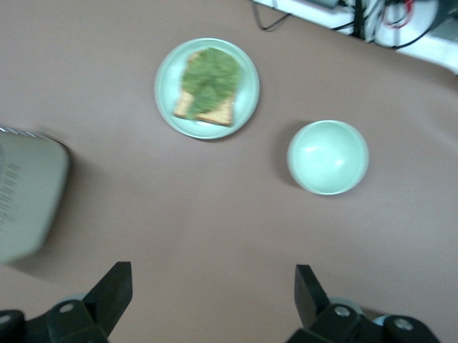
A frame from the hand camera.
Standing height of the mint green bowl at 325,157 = 2.1 inches.
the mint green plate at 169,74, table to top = 0.8 inches.
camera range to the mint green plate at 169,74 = 21.9 inches.
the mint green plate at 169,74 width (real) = 8.1 inches.
